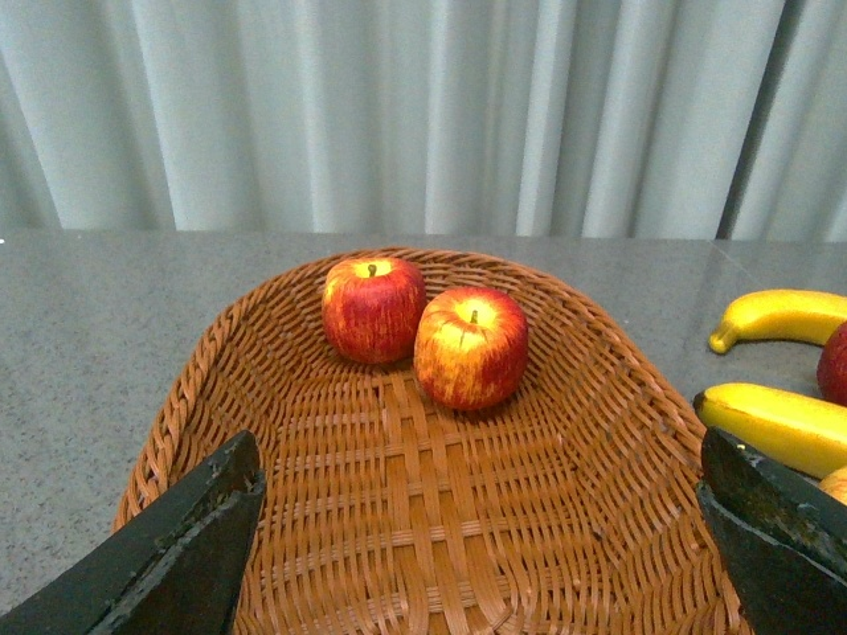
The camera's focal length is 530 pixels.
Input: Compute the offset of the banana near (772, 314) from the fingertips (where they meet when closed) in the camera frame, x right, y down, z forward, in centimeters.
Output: 26.6, -3.0, 31.1
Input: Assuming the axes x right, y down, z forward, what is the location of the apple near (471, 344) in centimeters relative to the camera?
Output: 2.6, 1.0, 28.8
